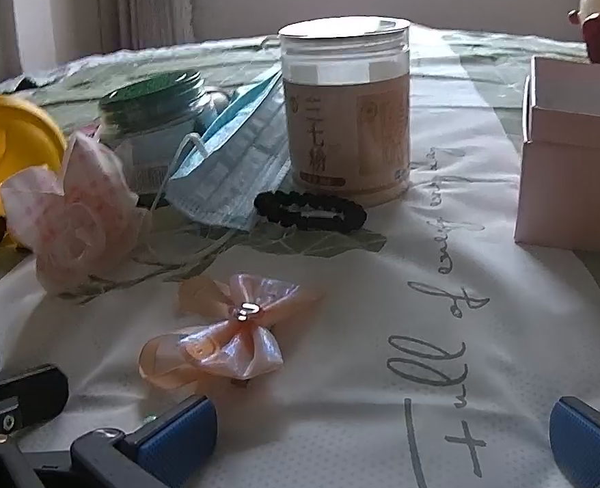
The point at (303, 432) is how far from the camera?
It's roughly 14.0 centimetres from the lens.

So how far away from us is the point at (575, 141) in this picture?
Estimated at 19.6 centimetres.

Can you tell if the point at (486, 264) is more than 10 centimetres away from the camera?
yes

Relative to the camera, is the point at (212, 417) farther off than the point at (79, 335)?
no

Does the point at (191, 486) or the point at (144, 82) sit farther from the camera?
The point at (144, 82) lies farther out.

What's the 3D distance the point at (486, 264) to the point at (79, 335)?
I get 17.4 centimetres.

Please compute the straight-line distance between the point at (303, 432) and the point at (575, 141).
About 16.5 centimetres.

